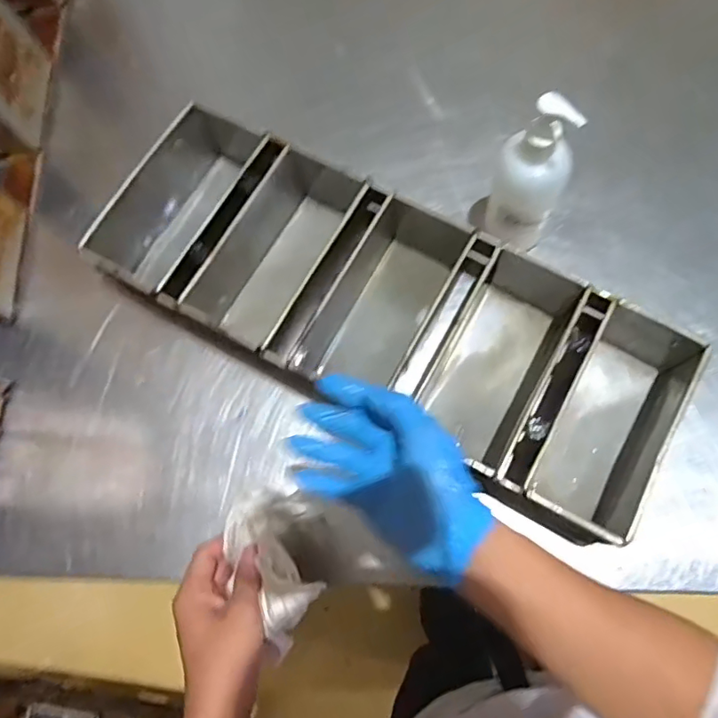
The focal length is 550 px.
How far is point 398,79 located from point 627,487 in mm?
560

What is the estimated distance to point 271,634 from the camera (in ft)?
1.40

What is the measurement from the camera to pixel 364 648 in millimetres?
1432

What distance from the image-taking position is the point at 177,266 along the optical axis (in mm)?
561

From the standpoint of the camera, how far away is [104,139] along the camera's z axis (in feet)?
2.61

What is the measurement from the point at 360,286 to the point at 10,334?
1.366 feet

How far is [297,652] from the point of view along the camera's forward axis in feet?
4.56

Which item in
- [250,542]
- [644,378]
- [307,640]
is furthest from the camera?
[307,640]

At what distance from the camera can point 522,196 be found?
1.781 ft

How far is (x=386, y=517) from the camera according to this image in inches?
15.20

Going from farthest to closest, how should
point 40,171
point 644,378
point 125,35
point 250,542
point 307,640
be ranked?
point 307,640, point 125,35, point 40,171, point 644,378, point 250,542

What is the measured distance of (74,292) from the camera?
2.393 ft

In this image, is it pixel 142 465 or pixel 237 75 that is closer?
pixel 142 465

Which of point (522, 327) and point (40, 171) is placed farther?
point (40, 171)

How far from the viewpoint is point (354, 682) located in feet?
4.60

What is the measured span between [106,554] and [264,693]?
96.1 cm

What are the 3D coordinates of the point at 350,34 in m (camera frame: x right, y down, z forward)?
(-0.009, -0.410, 0.706)

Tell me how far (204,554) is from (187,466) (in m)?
0.17

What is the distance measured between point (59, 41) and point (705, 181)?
845mm

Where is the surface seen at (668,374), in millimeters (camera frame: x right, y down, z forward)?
(331, 17, 562)

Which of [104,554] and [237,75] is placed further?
[237,75]

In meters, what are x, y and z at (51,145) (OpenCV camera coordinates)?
(-0.386, -0.270, 0.735)

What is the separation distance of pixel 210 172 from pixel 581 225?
0.45m
